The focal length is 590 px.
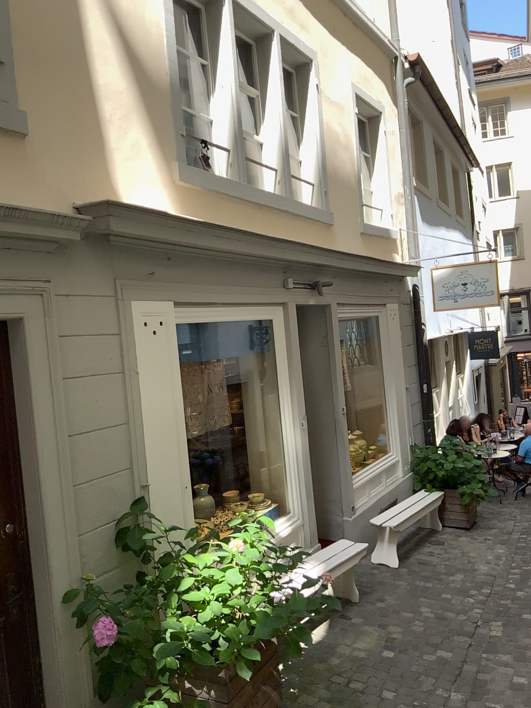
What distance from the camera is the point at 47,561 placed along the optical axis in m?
3.01

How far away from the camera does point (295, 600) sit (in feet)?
9.71

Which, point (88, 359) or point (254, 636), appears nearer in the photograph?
point (254, 636)

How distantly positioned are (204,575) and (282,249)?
2.70 meters

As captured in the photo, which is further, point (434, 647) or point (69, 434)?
point (434, 647)

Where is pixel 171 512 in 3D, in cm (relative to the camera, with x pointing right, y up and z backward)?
(-59, -100, -369)

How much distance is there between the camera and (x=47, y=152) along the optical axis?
123 inches

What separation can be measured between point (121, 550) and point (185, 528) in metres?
0.39

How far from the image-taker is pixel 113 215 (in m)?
3.34

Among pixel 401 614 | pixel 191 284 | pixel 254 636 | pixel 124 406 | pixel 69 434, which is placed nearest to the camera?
pixel 254 636

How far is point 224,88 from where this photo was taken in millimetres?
4688

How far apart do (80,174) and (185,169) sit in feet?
3.60

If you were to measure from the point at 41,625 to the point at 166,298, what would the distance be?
79.5 inches

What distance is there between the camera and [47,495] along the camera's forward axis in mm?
3012

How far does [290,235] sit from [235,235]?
84cm

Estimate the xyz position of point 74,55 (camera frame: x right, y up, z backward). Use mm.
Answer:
(-1085, 1676, -3334)

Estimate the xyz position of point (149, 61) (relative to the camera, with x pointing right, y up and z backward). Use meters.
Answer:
(-0.77, 1.91, -3.87)

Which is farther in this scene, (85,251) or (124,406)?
(124,406)

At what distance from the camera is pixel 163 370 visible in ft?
12.4

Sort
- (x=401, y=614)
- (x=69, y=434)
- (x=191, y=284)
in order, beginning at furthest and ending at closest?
(x=401, y=614)
(x=191, y=284)
(x=69, y=434)

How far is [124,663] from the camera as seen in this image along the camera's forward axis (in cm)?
292

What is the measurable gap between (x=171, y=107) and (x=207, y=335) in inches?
63.8

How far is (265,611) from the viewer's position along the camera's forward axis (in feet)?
9.49
